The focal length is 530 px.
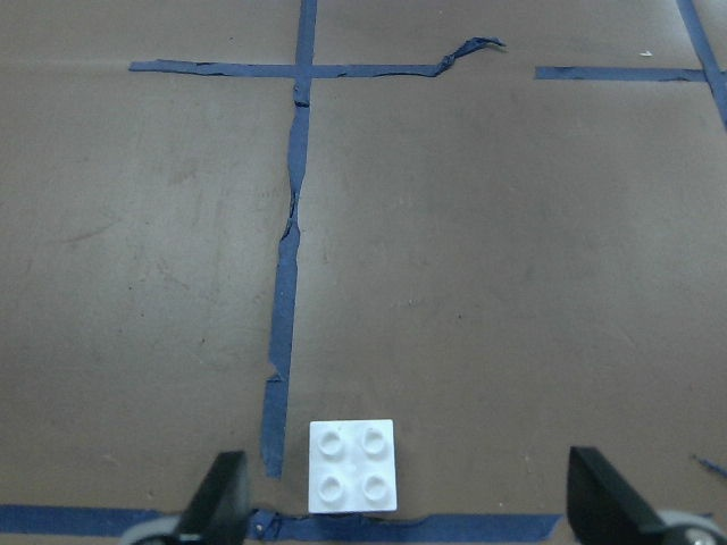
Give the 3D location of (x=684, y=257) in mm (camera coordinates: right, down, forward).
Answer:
(155, -8, 257)

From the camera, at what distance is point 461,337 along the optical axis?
0.239 metres

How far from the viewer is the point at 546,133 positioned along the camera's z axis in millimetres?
289

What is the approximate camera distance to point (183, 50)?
1.036ft

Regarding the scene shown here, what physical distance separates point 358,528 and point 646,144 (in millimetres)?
243

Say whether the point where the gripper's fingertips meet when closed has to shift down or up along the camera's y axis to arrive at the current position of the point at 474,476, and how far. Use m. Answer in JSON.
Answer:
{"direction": "down", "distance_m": 0.025}

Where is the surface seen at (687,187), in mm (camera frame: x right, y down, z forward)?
(168, -44, 274)

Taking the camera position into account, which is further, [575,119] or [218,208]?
[575,119]

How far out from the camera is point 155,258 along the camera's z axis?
10.08 inches

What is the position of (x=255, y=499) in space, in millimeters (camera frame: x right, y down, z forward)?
(-44, 90, 210)

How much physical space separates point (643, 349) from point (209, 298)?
0.654 feet

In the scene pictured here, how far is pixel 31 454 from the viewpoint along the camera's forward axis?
21.7 centimetres

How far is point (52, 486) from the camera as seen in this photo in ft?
0.695

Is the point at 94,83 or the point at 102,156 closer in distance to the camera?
the point at 102,156

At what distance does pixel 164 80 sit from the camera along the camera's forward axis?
0.306 meters

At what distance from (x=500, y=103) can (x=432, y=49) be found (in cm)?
5.6

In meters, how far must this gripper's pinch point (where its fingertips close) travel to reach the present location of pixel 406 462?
0.060

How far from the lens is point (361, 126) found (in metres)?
0.291

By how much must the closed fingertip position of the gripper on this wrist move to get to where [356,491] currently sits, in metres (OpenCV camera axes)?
(-0.015, 0.022, 0.032)

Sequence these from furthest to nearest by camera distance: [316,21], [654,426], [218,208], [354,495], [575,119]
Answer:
[316,21] → [575,119] → [218,208] → [654,426] → [354,495]

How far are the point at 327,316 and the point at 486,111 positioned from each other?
149 millimetres

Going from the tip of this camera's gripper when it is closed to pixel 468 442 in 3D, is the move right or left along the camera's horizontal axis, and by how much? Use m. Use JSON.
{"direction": "right", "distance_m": 0.031}

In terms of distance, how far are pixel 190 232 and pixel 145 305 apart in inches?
1.66

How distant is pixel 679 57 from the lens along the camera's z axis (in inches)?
12.38

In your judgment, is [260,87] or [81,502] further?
[260,87]

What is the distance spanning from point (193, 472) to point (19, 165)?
19.1 centimetres

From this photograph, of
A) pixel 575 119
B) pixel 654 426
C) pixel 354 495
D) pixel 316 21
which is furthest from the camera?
pixel 316 21
